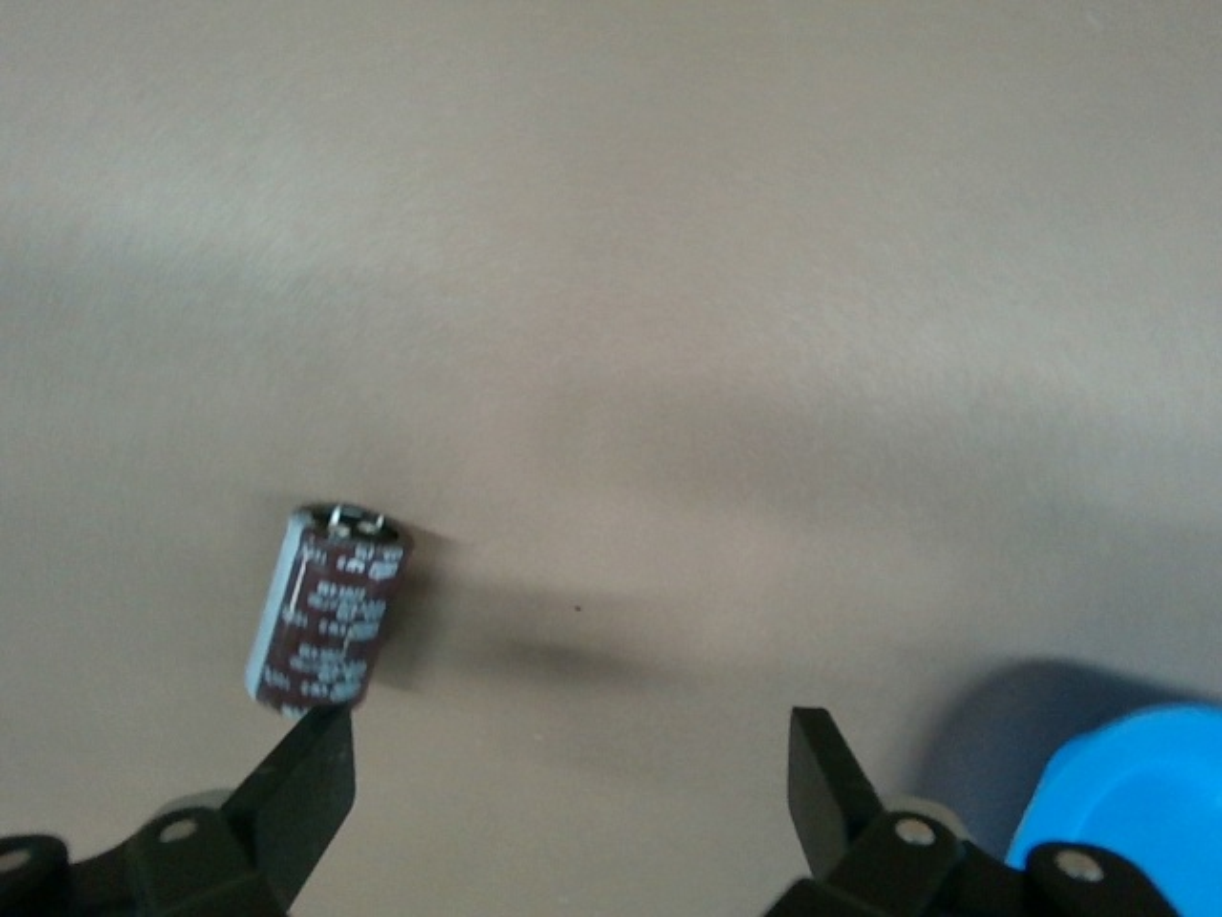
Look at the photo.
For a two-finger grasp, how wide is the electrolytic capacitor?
2.8 cm.
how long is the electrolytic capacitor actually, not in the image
5.3 cm.
